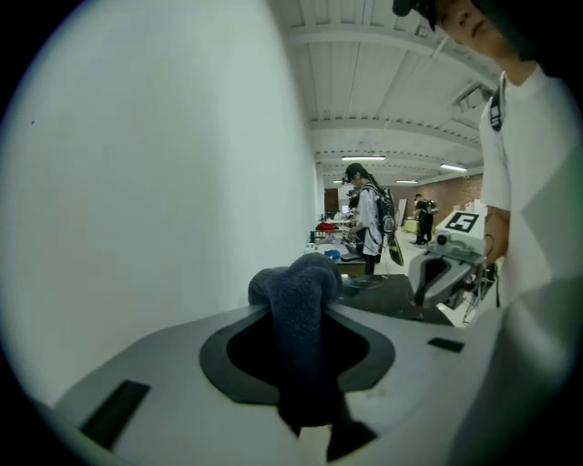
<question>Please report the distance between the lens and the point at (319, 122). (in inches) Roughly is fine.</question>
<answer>Around 92 inches</answer>
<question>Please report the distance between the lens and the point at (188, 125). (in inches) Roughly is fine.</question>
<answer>Around 5 inches</answer>
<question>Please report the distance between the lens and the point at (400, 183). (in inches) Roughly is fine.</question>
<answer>Around 155 inches</answer>
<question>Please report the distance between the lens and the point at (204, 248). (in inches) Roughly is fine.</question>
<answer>Around 7 inches</answer>
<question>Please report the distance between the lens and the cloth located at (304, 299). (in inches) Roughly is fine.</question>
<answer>Around 4 inches</answer>
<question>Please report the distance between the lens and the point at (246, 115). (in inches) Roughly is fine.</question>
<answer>Around 10 inches</answer>
